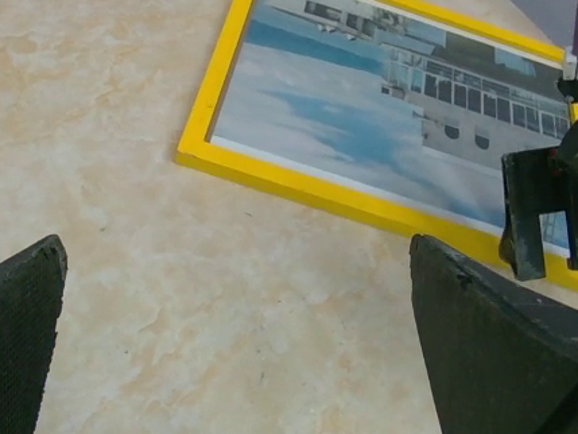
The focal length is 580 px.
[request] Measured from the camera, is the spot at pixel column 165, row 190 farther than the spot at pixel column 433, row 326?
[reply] Yep
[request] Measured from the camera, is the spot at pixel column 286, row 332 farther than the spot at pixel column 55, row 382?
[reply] Yep
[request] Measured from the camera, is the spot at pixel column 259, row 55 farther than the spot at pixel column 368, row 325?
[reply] Yep
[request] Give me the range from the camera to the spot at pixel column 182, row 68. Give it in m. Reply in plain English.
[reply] The distance from the camera to the spot at pixel column 182, row 68 is 0.593 m.
